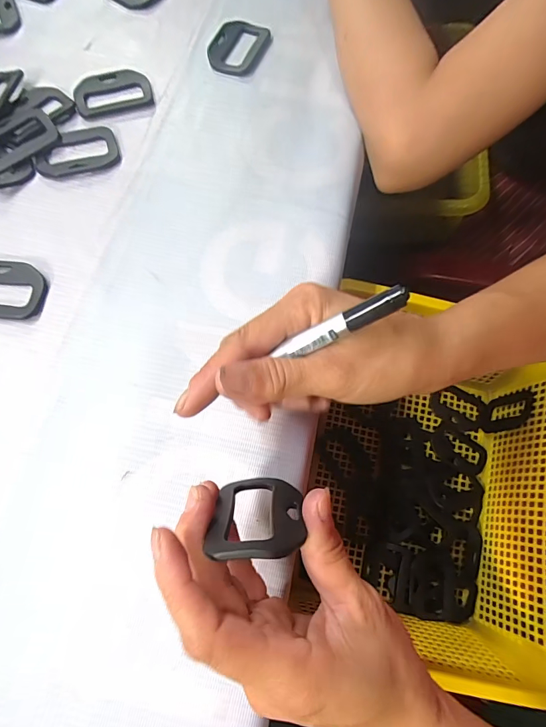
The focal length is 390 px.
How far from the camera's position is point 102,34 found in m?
0.384

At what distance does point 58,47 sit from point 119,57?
0.052 meters

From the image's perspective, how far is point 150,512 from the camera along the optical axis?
0.219 metres

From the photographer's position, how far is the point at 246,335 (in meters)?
0.182

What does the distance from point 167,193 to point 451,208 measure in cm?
36.1

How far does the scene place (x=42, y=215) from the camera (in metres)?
0.303

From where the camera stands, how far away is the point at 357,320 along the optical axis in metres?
0.170

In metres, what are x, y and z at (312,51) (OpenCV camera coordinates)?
(0.034, -0.265, 0.381)

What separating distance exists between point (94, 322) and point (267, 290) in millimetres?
118

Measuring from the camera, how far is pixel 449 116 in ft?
1.015

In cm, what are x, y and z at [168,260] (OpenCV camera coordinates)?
(-7.4, -6.9, 29.1)

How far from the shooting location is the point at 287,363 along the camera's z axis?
0.578 feet

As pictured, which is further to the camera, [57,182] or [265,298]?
[57,182]

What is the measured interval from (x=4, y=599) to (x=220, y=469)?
5.28 inches

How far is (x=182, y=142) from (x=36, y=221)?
0.127 m

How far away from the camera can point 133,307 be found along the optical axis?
275 mm

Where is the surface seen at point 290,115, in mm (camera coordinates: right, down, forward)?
(14, -198, 351)

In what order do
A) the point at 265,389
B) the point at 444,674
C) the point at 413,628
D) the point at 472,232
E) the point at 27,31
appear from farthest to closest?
the point at 472,232 → the point at 27,31 → the point at 413,628 → the point at 444,674 → the point at 265,389

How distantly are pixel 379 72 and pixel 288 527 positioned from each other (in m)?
0.337

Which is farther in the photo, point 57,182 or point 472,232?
point 472,232

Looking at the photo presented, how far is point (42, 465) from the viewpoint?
0.229m

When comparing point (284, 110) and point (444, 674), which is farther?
point (284, 110)

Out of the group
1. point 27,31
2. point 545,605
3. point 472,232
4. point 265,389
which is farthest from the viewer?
point 472,232
